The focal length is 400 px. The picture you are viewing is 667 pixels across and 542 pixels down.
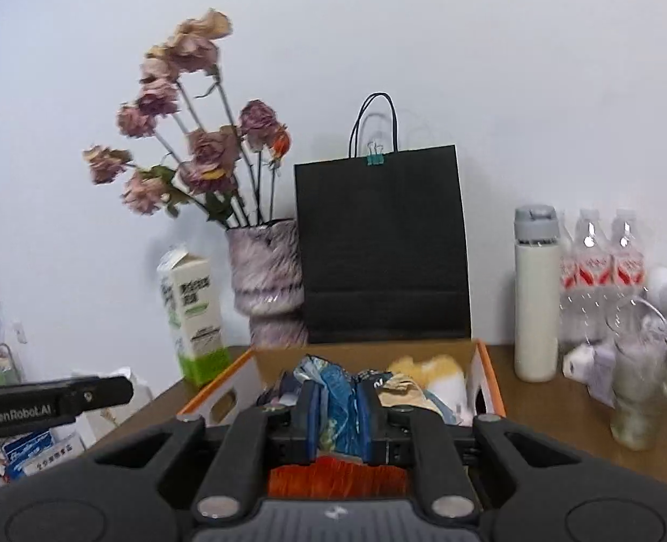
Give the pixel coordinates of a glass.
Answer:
(638, 391)

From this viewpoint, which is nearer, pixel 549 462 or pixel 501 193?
pixel 549 462

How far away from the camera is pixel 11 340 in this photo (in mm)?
1296

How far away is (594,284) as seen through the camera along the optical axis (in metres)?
0.524

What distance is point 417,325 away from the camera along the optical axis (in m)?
0.578

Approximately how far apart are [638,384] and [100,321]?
1.207m

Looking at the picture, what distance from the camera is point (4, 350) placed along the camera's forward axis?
1300 mm

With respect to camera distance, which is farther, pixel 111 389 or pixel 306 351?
pixel 306 351

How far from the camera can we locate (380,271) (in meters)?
0.584

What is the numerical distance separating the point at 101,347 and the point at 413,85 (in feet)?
3.520

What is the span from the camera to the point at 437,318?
56.3cm

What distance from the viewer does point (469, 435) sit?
8.5 centimetres

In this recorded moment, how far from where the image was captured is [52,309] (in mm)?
1098

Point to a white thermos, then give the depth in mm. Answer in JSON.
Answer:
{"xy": [535, 294], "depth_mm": 473}

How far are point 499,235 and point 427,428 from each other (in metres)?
0.594

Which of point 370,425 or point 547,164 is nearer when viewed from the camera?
point 370,425

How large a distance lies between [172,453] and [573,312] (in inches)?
25.25

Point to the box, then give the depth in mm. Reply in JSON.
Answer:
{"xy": [486, 370], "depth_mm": 417}

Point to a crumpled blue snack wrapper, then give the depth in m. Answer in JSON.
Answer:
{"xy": [339, 401], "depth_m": 0.120}

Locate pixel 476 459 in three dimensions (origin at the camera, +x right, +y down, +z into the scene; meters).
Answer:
(0.033, 0.043, 0.080)

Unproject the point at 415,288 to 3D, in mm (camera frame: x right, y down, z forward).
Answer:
(119, 24, 568)
